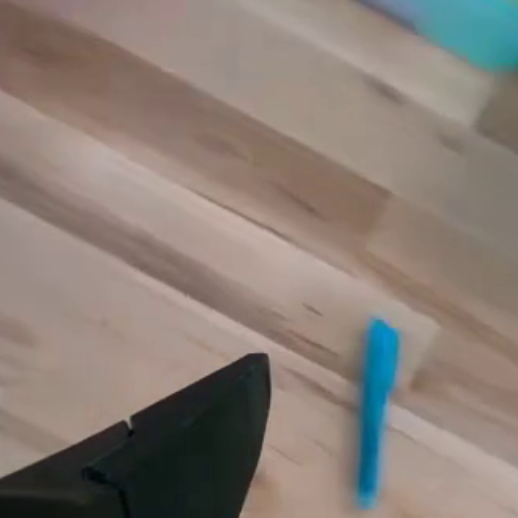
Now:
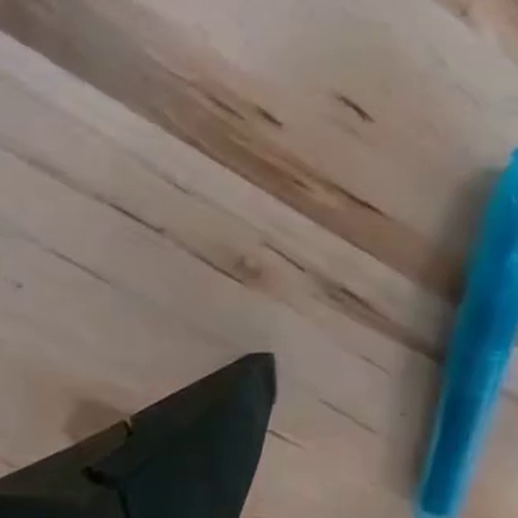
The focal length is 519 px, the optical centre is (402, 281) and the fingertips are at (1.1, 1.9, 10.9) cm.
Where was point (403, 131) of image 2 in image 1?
[335, 318]
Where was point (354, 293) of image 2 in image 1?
[322, 387]
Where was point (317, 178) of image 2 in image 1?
[301, 338]
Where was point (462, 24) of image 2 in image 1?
[352, 278]
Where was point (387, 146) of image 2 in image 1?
[328, 324]
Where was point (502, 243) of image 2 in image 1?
[373, 356]
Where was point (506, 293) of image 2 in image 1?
[377, 377]
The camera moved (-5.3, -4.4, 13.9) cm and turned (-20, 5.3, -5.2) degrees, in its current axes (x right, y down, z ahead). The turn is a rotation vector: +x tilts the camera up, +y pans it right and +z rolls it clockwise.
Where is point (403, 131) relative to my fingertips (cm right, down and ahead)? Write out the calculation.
Match in image 1: (335, 318)
Lens distortion: small
Corrected for the turn = (335, 318) rotated by (20, -5.3, 5.2) degrees = (287, 123)
Shift in x = 287 − 403 = -116 px
Pixels from centre = 287 − 402 = -115 px
Depth = (focal length × move right − pixels from centre × move ahead) ÷ shift = (519 × (-5.3) − (-115) × 13.9) ÷ (-116) = (-2750.7 − (-1598.5)) ÷ (-116) = -1152.2 ÷ (-116) = 9.9 cm
Right of the camera = (x − centre x) × depth ÷ focal length = (403 − 402) × 9.9 ÷ 519 = 0.0 cm
Down from the camera = (y − centre y) × depth ÷ focal length = (131 − 281) × 9.9 ÷ 519 = -2.9 cm
From the fingertips = (right, down, depth) − fingertips = (0.0, -2.9, 9.9) − (1.1, 1.9, 10.9) = (-1.1, -4.8, -1.0) cm
Between the fingers? no
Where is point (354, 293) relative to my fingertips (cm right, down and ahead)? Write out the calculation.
Match in image 1: (322, 387)
Lens distortion: small
Corrected for the turn = (322, 387) rotated by (20, -5.3, 5.2) degrees = (271, 194)
Shift in y = 194 − 293 = -99 px
Pixels from centre = 194 − 281 = -87 px
Depth = (focal length × move down − pixels from centre × move ahead) ÷ shift = (519 × (-4.4) − (-87) × 13.9) ÷ (-99) = (-2283.6 − (-1209.3)) ÷ (-99) = -1074.3 ÷ (-99) = 10.9 cm
Right of the camera = (x − centre x) × depth ÷ focal length = (354 − 402) × 10.9 ÷ 519 = -1.0 cm
Down from the camera = (y − centre y) × depth ÷ focal length = (293 − 281) × 10.9 ÷ 519 = 0.3 cm
From the fingertips = (right, down, depth) − fingertips = (-1.0, 0.3, 10.9) − (1.1, 1.9, 10.9) = (-2.1, -1.6, 0.0) cm
Between the fingers? maybe
